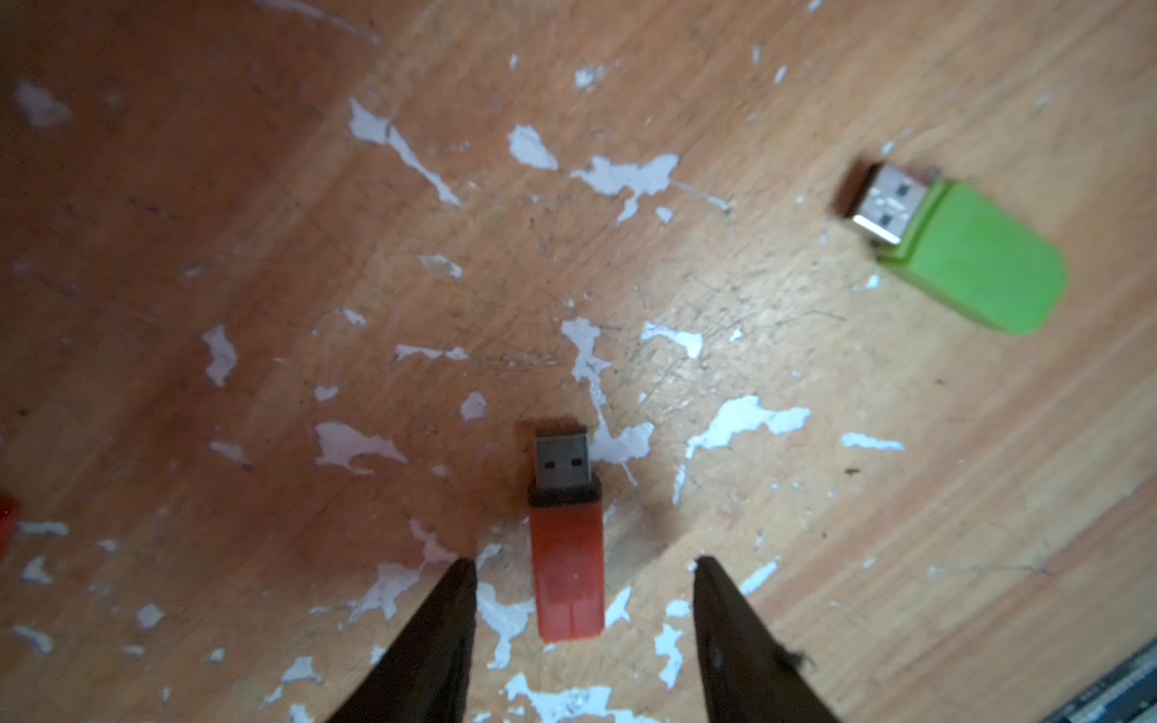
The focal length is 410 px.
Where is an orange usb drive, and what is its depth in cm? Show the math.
Location: (564, 490)
Endpoints: (562, 435), (571, 639)
Apparent size = √((571 - 562)² + (639 - 435)²) = 204 px
True size ≈ 4.9 cm
Distance from the camera = focal length × true size / apparent size = 410 × 4.9 / 204 = 9.8 cm
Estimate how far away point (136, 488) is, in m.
0.082
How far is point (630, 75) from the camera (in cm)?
7.4
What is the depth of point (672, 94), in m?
0.076
